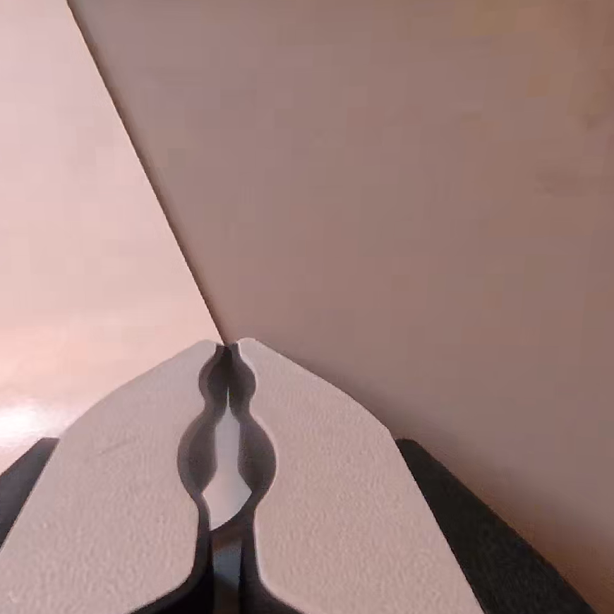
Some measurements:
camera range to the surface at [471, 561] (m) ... 0.075
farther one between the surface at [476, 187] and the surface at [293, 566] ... surface at [476, 187]
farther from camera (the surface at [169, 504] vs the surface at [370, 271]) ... surface at [370, 271]
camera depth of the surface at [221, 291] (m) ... 0.152
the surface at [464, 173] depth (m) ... 0.160
